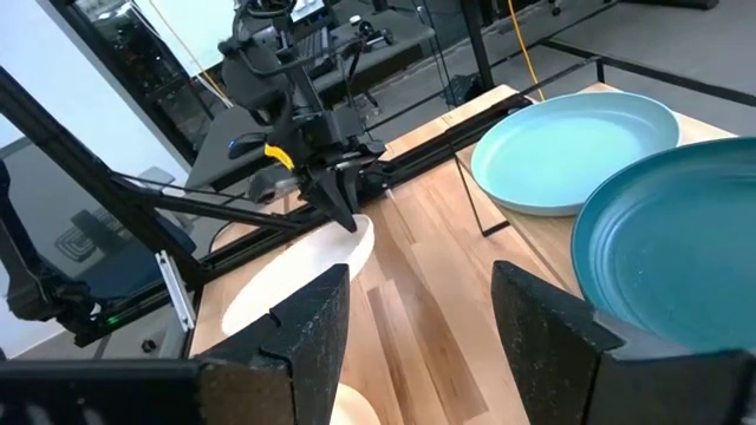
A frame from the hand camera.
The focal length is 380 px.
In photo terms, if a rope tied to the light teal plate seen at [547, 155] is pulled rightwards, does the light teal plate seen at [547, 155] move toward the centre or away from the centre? away from the centre
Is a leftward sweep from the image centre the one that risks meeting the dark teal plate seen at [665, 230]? no
